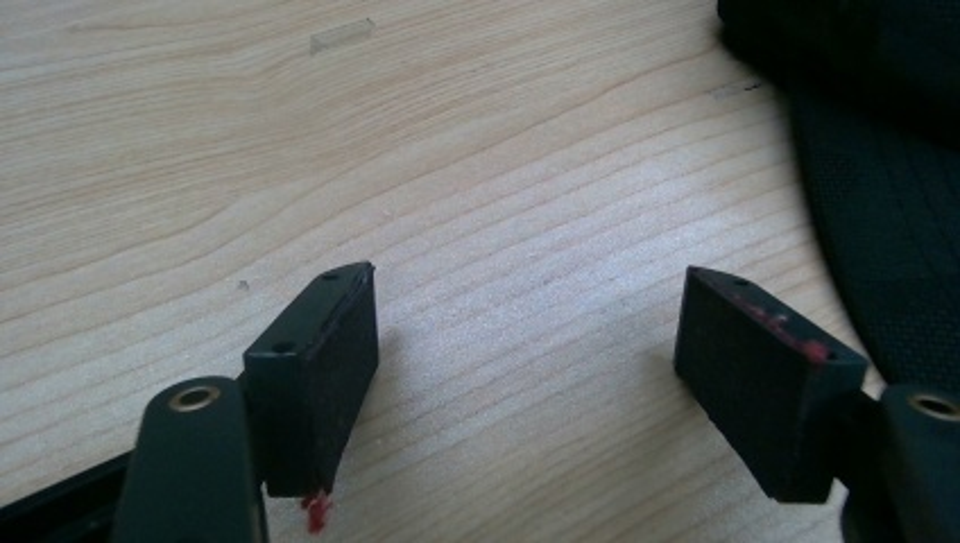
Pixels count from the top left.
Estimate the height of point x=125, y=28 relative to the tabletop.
Around 0.000m
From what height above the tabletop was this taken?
Around 0.105m
